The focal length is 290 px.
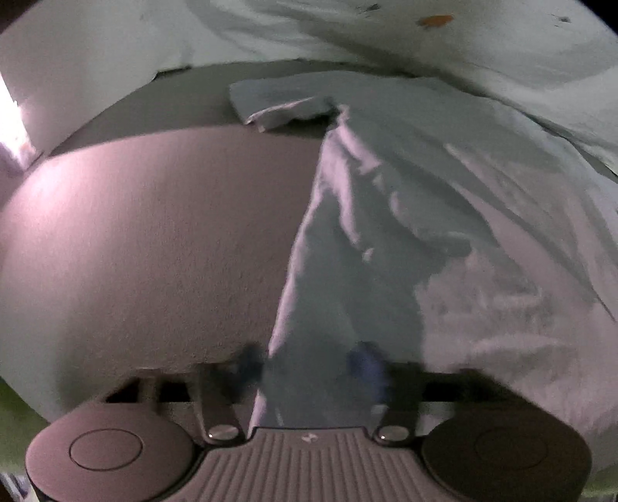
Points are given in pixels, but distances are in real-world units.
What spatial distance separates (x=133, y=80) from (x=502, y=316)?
0.78 metres

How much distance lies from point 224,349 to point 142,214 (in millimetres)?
157

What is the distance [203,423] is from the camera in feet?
0.21

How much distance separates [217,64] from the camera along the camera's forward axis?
0.53m

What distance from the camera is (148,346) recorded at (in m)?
0.15

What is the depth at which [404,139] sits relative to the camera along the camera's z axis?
0.897ft

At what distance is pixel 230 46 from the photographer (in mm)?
488

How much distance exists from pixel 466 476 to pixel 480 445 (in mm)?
11

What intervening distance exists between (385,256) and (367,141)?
148mm

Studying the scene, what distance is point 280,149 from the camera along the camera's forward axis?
269 millimetres

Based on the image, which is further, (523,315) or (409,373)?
(523,315)

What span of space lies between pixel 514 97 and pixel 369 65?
321 millimetres

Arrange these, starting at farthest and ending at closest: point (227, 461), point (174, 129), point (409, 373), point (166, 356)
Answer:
point (174, 129), point (166, 356), point (409, 373), point (227, 461)

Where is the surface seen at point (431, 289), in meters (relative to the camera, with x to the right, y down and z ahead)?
(0.077, 0.007, 0.172)

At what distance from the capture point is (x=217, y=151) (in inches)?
10.79

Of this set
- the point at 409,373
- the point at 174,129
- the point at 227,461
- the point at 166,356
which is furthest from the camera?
the point at 174,129

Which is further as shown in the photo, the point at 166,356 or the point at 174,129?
the point at 174,129

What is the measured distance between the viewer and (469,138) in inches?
11.33

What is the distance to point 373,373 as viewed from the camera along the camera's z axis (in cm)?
10.1

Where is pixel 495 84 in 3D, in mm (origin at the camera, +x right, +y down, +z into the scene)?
(379, -395, 399)

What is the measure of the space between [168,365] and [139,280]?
7.2cm

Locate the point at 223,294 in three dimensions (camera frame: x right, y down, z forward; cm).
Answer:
(-5.4, 1.1, 17.5)

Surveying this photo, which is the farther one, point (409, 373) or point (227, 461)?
point (409, 373)
